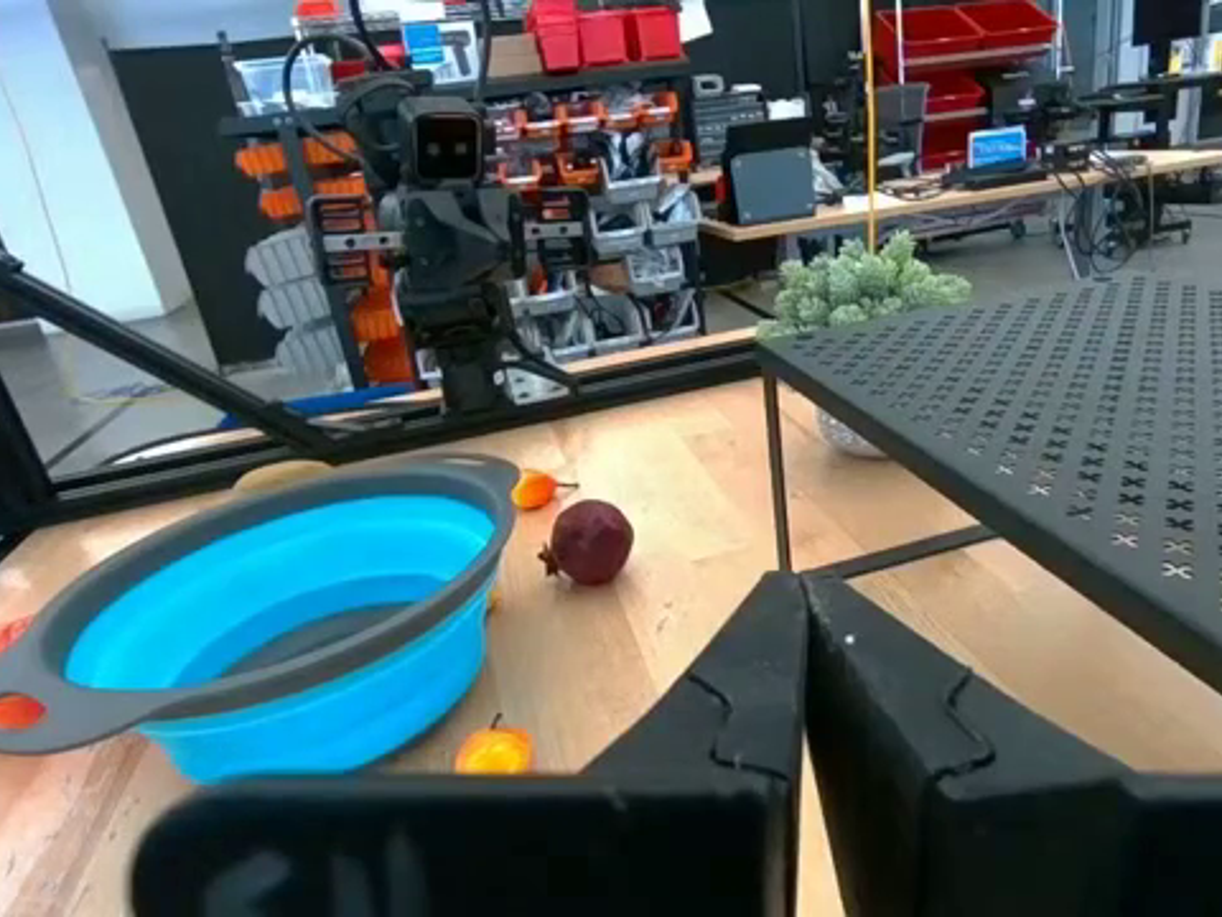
In standard image coordinates, where y grows downward, which of the pomegranate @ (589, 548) or the green bushy plant has the smaller y value?
Answer:
the green bushy plant
If the robot collected items in top-down order as shown in the photo, which of the green bushy plant or the pomegranate would be collected earlier?
Answer:
the green bushy plant
After rotating the picture half a turn, is the pomegranate on the right or left of the green bushy plant?
Answer:
right
Which arrow key, left or right, moves a cursor on this image from the green bushy plant toward the pomegranate?
Answer:
left
